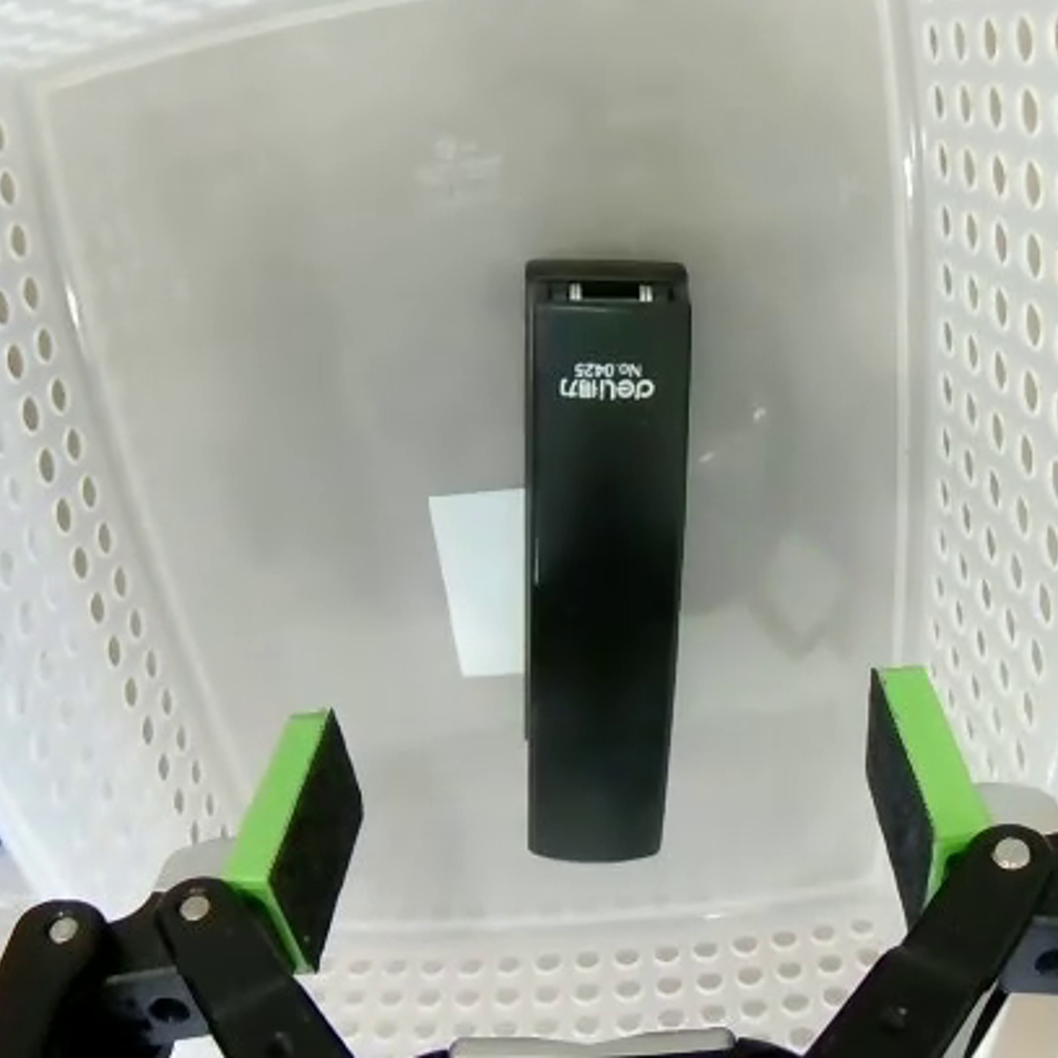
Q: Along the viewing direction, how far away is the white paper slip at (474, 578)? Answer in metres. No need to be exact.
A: Roughly 0.22 m from the viewpoint.
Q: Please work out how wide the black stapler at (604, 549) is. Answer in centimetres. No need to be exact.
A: About 3 cm across.
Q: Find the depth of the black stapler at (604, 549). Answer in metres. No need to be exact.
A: 0.17 m.
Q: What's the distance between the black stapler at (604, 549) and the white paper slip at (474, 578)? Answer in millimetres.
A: Around 61 mm, point to point.
